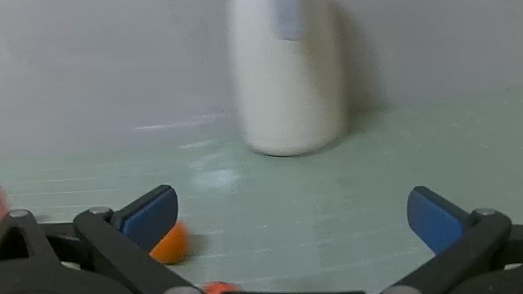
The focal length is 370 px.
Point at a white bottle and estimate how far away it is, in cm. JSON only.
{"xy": [281, 28], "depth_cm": 33.7}
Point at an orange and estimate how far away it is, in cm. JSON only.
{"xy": [171, 250], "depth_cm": 24.1}
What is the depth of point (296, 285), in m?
0.222
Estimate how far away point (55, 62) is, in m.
0.502
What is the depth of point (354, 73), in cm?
53.7
